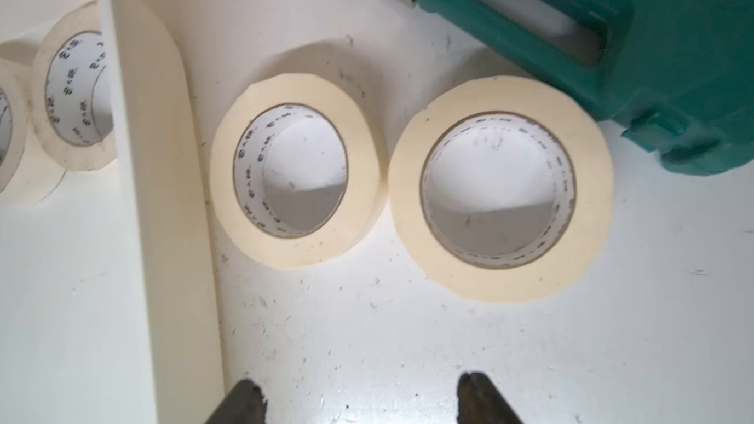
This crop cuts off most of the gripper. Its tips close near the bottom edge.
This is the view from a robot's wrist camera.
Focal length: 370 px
Question: How much further along its pointing direction must the tool tip go to reach the level of the teal case near (x=673, y=14), in metres? No need to be exact.
Answer: Around 0.12m forward.

Question: Horizontal alignment with the teal case near (x=673, y=14) requires moving which way, left or right?
Answer: Right, I think.

Question: Estimate the vertical offset, in the gripper frame, from the end-effector axis to the teal case near (x=673, y=14). Answer in metres. No need to be exact.
Answer: Jog 0.08m up.

